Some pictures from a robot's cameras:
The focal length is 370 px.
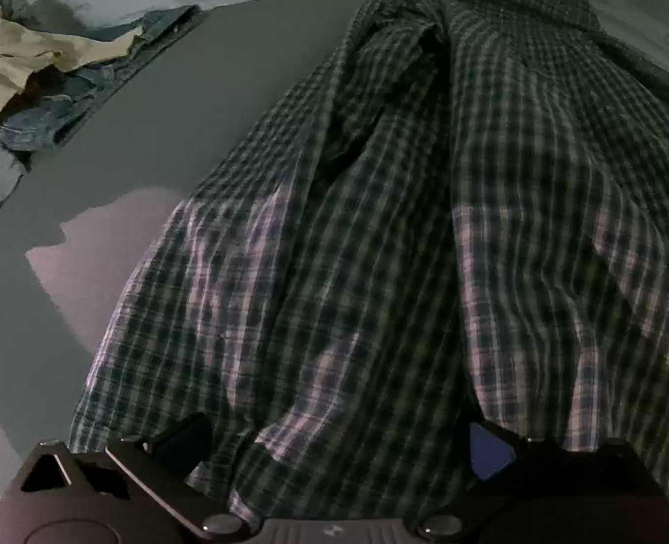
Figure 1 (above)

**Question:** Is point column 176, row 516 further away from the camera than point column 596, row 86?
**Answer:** no

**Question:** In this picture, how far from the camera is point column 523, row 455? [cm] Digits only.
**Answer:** 7.9

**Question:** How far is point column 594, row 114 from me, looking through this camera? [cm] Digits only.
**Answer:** 24.2

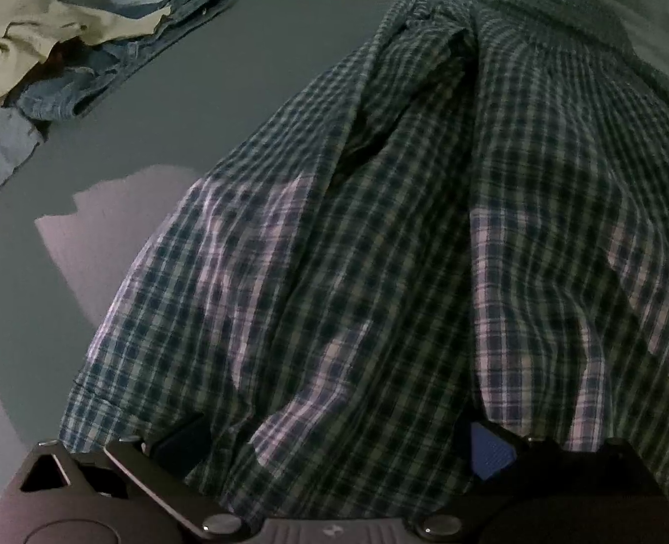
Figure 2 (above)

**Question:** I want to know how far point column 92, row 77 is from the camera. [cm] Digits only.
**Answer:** 35.2

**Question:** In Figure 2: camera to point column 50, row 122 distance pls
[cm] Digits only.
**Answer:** 33.8

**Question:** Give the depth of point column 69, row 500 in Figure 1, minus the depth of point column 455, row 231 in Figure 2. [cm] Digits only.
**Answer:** -14.3

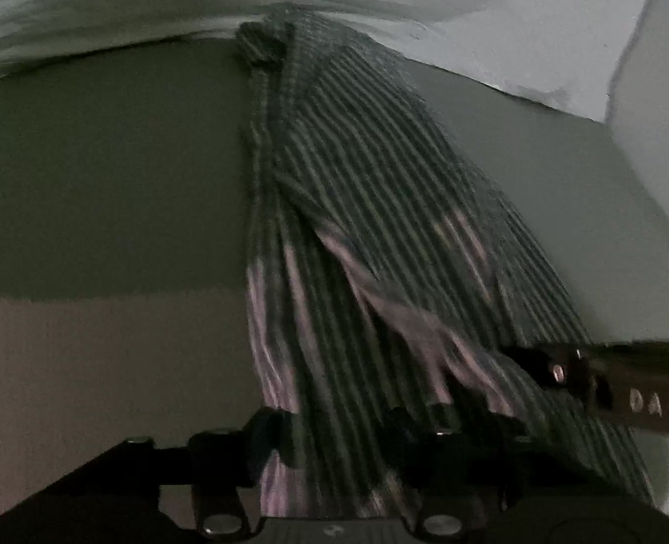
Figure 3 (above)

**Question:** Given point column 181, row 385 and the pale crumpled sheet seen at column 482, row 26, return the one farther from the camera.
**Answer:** pale crumpled sheet seen at column 482, row 26

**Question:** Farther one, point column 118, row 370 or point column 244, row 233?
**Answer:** point column 244, row 233

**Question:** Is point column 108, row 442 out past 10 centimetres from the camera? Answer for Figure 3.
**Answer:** yes

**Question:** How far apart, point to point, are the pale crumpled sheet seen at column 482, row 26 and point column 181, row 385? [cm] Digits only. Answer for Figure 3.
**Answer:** 71.0

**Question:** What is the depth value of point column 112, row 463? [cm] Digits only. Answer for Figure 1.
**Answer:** 7.2

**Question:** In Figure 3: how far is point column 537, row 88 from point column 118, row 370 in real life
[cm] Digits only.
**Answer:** 83.3

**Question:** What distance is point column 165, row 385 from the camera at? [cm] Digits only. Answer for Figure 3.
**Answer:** 20.0

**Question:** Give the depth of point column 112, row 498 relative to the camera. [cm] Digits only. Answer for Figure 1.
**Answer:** 5.5

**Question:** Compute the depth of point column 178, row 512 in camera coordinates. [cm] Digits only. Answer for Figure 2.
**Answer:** 5.4

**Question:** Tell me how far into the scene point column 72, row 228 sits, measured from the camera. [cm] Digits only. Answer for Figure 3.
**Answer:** 24.6

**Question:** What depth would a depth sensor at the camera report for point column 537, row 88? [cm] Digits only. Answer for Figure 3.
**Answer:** 62.7

